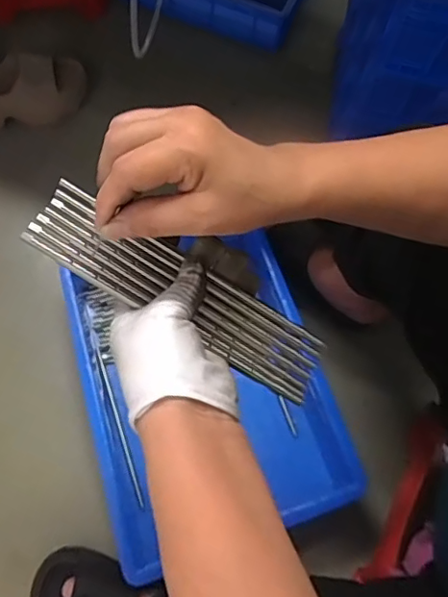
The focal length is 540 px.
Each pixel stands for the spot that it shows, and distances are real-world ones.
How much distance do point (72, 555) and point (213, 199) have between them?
1.947 ft

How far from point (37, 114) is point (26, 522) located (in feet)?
2.058

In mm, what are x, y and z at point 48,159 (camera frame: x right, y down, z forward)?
(-316, -254, 927)

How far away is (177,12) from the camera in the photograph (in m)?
1.028

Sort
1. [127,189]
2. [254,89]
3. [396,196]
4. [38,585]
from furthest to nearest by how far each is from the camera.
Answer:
1. [254,89]
2. [38,585]
3. [396,196]
4. [127,189]

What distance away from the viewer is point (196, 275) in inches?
14.59

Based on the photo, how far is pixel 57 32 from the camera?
3.276 ft

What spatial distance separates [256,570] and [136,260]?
187 millimetres

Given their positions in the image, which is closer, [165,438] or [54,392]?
[165,438]

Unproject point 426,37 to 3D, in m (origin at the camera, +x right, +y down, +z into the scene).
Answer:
(0.242, -0.311, 0.597)

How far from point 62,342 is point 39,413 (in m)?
0.106

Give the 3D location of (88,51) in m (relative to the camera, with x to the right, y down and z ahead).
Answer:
(-0.285, -0.522, 1.041)

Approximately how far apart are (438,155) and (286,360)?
0.582 ft

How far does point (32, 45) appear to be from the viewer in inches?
39.69

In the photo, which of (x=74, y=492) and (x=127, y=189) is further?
(x=74, y=492)

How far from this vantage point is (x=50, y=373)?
34.63 inches

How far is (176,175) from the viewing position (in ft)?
0.951

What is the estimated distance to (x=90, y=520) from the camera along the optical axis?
83.5 centimetres

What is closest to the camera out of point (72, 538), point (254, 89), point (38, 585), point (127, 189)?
point (127, 189)

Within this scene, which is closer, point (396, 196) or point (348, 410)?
point (396, 196)

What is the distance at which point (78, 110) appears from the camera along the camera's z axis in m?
0.930

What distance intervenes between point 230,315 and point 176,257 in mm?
56

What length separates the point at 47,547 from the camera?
31.82 inches
